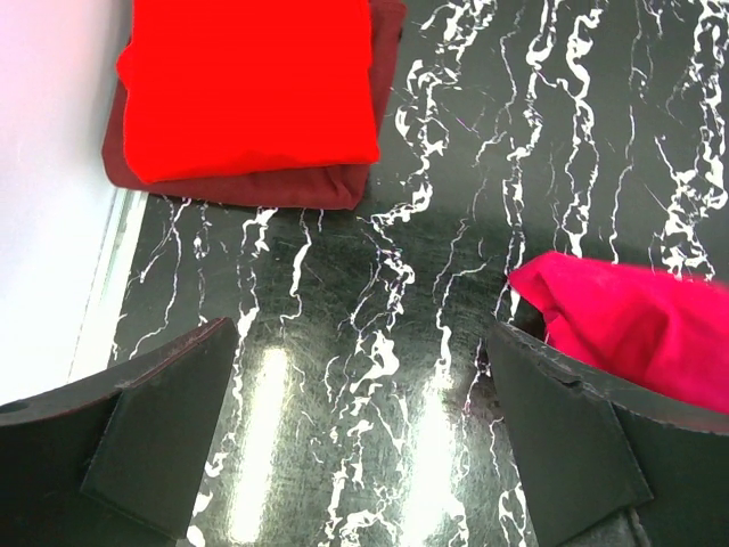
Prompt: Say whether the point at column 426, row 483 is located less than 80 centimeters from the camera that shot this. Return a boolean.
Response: true

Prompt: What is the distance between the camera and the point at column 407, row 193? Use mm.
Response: 412

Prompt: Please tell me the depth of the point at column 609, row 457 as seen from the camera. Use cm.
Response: 7.8

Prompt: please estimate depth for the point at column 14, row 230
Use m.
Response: 0.315

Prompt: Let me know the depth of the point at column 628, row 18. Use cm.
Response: 44.1

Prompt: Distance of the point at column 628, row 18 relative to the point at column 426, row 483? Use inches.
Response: 19.3

